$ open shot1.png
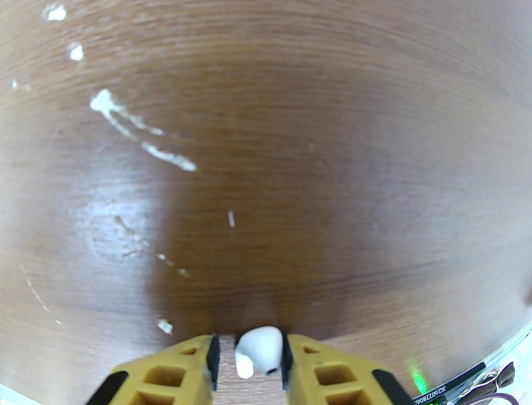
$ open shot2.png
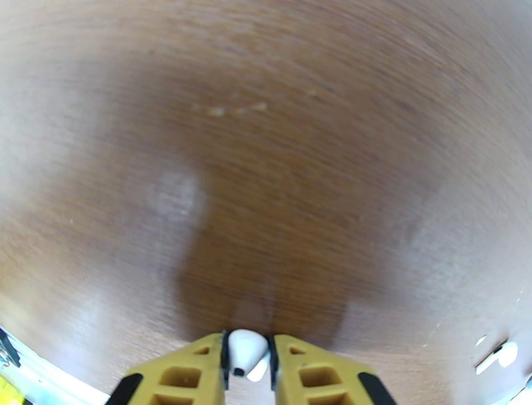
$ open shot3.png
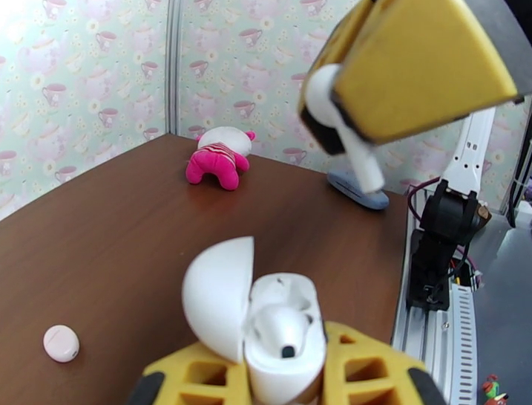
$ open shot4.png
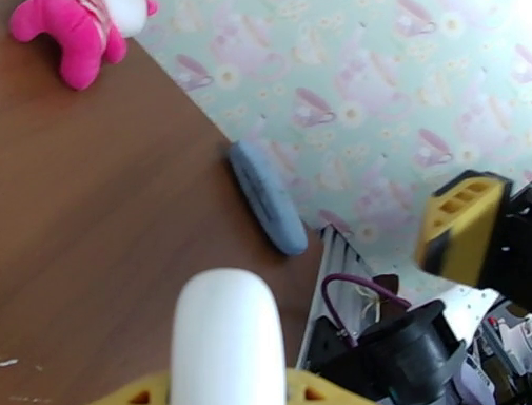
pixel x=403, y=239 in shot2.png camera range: 0.07 m
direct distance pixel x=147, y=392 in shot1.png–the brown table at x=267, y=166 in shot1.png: 0.06 m
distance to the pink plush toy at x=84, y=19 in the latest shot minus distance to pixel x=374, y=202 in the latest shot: -0.30 m
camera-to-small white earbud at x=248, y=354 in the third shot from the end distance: 0.08 m
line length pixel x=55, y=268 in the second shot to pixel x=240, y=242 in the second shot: 0.07 m
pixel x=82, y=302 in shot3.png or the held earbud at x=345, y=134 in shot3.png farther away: Pixel x=82, y=302 in shot3.png
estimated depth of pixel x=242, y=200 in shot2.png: 0.07 m
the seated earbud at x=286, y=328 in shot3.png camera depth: 0.07 m
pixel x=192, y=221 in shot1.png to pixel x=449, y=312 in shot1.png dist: 0.13 m
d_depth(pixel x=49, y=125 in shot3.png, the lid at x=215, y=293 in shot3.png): 0.48 m
